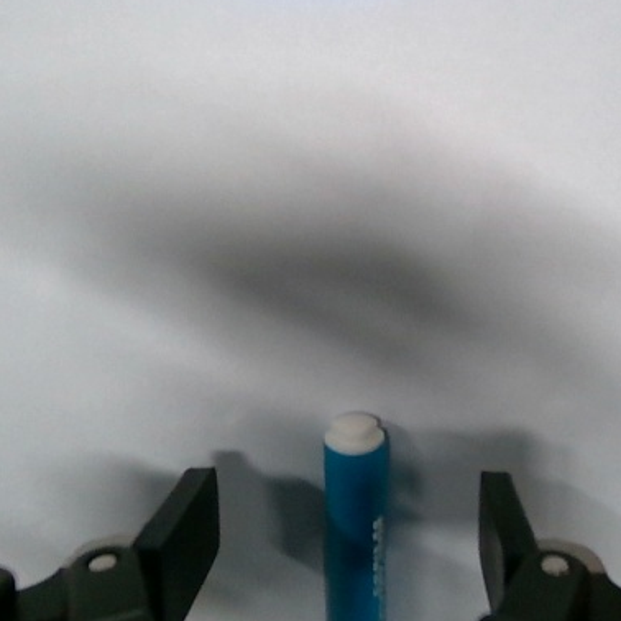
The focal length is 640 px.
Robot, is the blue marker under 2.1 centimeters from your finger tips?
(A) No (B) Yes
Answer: (B) Yes
